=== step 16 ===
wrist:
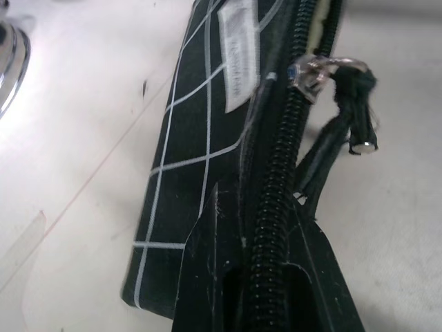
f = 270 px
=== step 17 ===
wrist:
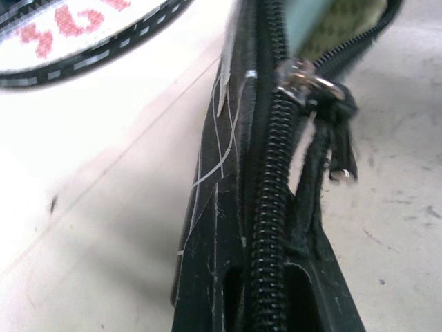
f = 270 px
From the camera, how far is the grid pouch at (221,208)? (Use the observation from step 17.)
6.8 cm
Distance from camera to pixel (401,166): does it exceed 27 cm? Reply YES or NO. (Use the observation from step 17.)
NO
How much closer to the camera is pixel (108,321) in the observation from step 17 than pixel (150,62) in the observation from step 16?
6.4 cm
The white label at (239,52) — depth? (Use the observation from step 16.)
11.4 cm
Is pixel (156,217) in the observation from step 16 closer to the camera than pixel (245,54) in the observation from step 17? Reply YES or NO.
NO
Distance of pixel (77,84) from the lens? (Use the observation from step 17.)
27.8 cm
